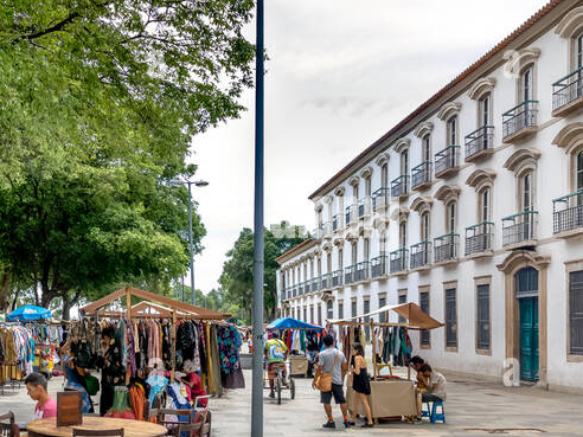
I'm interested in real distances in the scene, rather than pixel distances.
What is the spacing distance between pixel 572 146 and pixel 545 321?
17.0ft

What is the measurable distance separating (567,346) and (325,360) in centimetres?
961

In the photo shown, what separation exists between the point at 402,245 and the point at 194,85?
2364 cm

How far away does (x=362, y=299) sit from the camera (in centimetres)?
3991

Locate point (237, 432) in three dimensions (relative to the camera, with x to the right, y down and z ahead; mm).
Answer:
(-943, 3826, 13748)

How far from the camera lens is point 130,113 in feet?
44.3

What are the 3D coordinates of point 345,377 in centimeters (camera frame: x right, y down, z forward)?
(137, 399, 1929)

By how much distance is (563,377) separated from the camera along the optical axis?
21614 mm

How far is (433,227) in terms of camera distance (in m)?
32.1

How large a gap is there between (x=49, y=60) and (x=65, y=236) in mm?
22218

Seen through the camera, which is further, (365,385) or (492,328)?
(492,328)

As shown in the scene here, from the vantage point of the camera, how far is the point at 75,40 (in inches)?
483

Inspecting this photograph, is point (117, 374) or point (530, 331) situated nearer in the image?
point (117, 374)

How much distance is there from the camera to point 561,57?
22909mm

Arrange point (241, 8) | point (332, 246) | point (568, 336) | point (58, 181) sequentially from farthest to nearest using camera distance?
point (332, 246)
point (58, 181)
point (568, 336)
point (241, 8)

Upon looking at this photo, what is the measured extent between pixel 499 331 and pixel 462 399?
620 cm

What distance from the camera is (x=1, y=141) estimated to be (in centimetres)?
2317

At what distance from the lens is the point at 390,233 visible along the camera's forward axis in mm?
37236

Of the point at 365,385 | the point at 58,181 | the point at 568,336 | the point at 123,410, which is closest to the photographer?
the point at 123,410

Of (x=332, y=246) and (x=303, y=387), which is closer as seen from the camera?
(x=303, y=387)

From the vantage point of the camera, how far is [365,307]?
39028 mm

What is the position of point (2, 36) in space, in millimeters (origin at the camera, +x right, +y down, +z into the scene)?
(-3835, -2413, 10920)

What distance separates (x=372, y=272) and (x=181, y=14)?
27.1m
